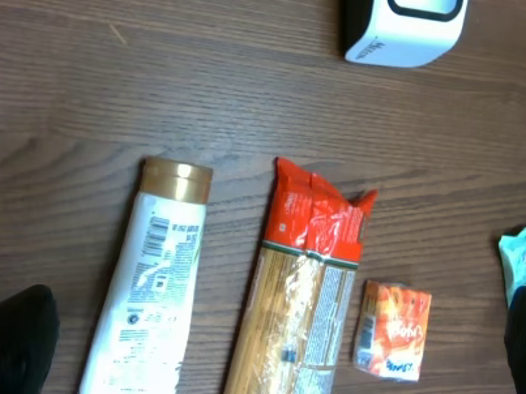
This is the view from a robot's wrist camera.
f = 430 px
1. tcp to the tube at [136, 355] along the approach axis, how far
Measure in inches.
5in
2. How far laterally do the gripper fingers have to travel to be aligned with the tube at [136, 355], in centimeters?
9cm to the left
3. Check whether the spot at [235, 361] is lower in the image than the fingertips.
yes
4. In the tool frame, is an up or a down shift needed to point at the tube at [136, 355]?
down
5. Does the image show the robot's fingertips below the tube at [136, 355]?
no
